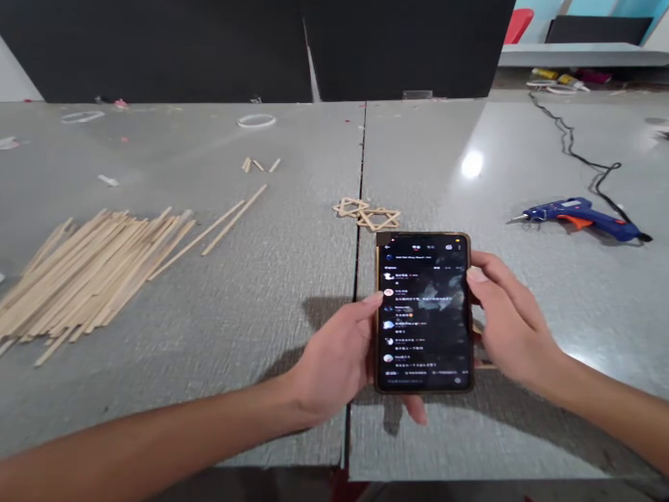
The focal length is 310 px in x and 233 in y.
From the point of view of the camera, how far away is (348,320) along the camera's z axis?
0.239 metres

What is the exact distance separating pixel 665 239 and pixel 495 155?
0.314 m

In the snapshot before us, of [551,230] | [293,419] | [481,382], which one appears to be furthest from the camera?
[551,230]

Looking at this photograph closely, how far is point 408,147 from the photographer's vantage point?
0.584m

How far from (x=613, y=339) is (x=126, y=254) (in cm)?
56.6

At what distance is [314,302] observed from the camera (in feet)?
1.205

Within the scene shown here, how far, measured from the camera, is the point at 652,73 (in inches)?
30.01

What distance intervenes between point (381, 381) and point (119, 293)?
0.321 m

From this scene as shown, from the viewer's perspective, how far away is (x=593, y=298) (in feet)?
1.066

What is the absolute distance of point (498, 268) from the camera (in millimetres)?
244

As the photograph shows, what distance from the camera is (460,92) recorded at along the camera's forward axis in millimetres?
725

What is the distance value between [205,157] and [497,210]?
0.550 meters

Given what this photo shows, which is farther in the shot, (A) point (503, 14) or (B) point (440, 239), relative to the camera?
(A) point (503, 14)

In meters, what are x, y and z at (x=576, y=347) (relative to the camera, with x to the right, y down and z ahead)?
(0.233, 0.123, 0.293)

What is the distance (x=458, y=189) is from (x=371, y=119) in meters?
0.373

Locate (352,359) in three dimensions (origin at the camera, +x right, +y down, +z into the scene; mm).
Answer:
(16, 107, 257)

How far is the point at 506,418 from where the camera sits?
268 mm

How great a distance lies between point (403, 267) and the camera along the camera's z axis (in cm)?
25.6

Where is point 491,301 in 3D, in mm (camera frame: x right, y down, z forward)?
(116, 49, 225)

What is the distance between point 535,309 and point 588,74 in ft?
3.718

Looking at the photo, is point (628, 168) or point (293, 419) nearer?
point (293, 419)

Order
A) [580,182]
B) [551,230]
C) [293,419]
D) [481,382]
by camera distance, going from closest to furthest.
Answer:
[293,419], [481,382], [551,230], [580,182]
